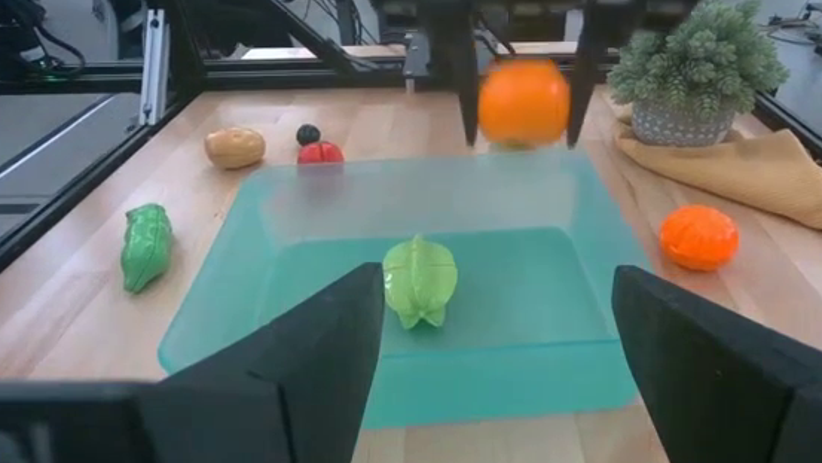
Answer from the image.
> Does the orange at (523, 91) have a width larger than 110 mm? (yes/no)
No.
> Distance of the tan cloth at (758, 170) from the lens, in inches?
The distance from the camera to the tan cloth at (758, 170) is 16.6 in.
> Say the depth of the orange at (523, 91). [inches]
The orange at (523, 91) lies at roughly 10.2 in from the camera.
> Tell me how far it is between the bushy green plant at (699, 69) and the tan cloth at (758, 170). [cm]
The direct distance between the bushy green plant at (699, 69) and the tan cloth at (758, 170) works out to 10.6 cm.
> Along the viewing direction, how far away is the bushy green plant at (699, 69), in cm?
The estimated depth of the bushy green plant at (699, 69) from the camera is 40.1 cm.
